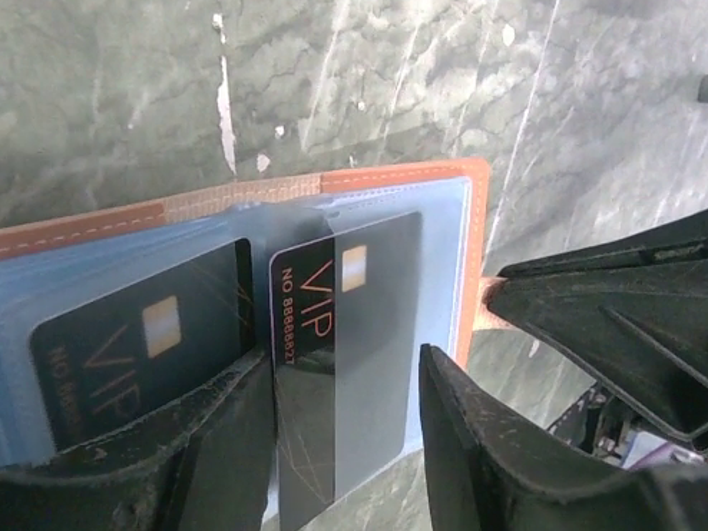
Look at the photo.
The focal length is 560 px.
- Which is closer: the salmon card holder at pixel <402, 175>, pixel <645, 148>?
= salmon card holder at pixel <402, 175>
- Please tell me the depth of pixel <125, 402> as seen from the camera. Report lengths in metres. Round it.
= 0.10
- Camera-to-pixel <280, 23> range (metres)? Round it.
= 0.13
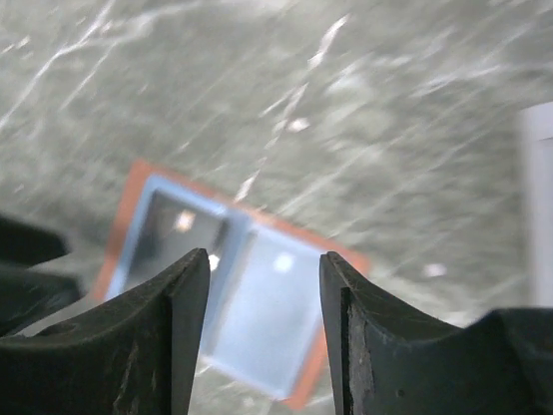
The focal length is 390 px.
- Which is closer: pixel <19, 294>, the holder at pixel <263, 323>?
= pixel <19, 294>
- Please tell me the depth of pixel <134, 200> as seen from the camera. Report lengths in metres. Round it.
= 0.25
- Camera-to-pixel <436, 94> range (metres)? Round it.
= 0.21
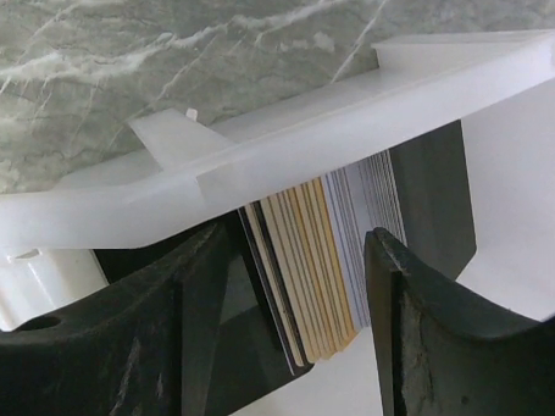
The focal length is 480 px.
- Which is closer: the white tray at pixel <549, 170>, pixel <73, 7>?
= pixel <73, 7>
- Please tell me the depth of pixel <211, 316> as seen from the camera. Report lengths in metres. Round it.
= 0.13
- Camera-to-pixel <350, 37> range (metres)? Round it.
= 0.17
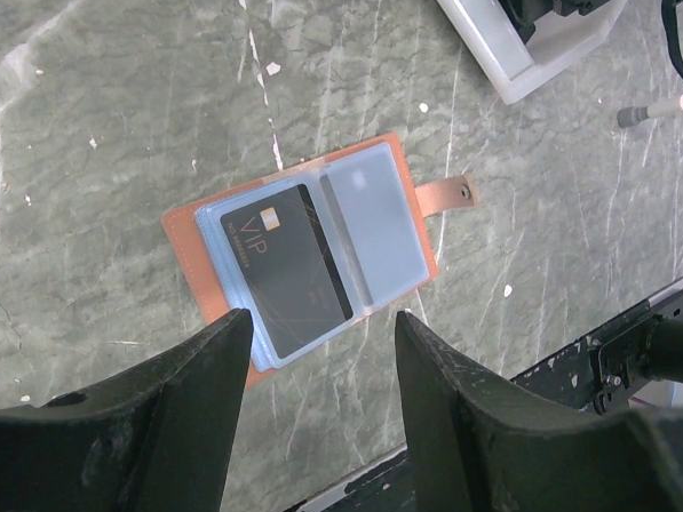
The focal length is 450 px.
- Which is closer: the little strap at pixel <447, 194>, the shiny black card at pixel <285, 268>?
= shiny black card
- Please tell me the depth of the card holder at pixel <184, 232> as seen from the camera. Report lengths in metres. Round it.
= 0.23
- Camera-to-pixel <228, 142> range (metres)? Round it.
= 0.24
